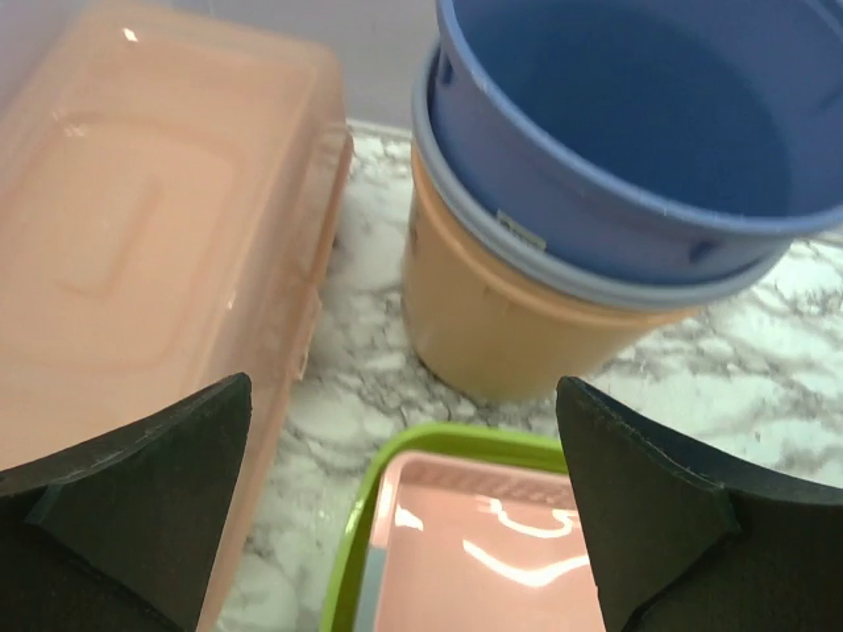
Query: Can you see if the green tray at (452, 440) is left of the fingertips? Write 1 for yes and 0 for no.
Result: 0
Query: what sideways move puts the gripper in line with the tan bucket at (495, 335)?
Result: Estimate: 2.2 in right.
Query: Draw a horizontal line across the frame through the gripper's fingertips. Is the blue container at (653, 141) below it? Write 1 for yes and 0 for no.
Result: 0.
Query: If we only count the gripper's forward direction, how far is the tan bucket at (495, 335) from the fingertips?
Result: 5.5 in along the approach axis.
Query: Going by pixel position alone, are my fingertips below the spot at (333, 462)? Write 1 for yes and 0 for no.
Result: 0.
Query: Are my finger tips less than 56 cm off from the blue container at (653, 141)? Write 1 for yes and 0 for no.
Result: 1
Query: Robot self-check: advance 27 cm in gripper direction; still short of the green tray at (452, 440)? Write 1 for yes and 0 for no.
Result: 0
